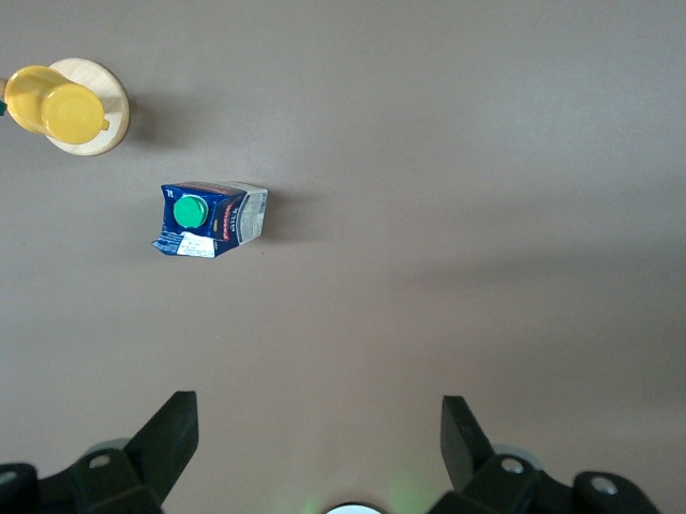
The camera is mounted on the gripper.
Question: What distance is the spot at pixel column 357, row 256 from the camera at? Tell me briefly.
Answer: It's roughly 63.0 cm from the lens.

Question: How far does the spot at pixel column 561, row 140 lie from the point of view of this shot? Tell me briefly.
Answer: I'd say 59.1 cm.

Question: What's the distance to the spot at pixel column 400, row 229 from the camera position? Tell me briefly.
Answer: Somewhere near 62.1 cm.

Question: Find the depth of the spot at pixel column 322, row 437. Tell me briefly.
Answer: Somewhere near 69.2 cm.

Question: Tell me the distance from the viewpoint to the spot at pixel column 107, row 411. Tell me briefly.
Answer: Close to 69.2 cm.

